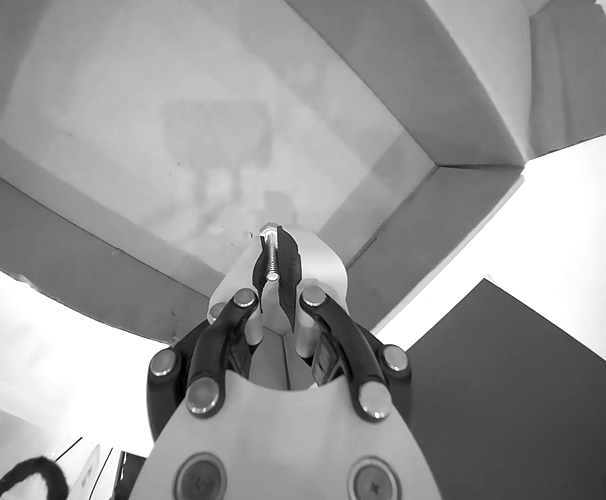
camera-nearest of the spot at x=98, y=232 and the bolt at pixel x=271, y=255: The bolt at pixel x=271, y=255.
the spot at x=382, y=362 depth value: 6.9 cm.
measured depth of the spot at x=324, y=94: 14.7 cm.
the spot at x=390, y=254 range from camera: 16.5 cm.
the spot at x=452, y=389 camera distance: 64.4 cm.
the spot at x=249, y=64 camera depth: 13.6 cm.
